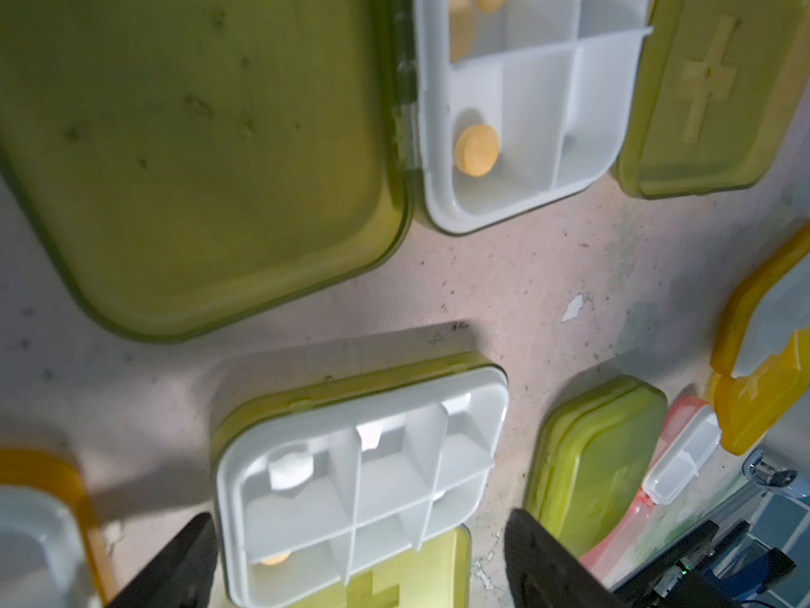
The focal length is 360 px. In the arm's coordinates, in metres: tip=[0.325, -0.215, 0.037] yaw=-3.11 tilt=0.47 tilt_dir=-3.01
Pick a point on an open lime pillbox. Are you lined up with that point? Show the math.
Open lime pillbox: at (357, 468)
Going straight down, the gripper lands at: (346, 490)
Offset right in the picture ≈ 0.003 m
Offset up in the picture ≈ 0.007 m
Picture right, in the arm's axes = (cos(yaw), sin(yaw)) = (cos(-3.11), sin(-3.11)) = (-1.000, -0.032)
Picture up, in the arm's axes = (-sin(yaw), cos(yaw)) = (0.032, -1.000)
Move = offset right × picture right + offset up × picture up = 0.003 × (-1.000, -0.032) + 0.007 × (0.032, -1.000) = (-0.003, -0.007) m
Goal = tip + move = (0.325, -0.215) + (-0.003, -0.007) = (0.322, -0.222) m
Length of the move = √((-0.003)² + (-0.007)²) = 0.008 m
Lined up (within 0.02 m)? 0.008 < 0.02, so yes
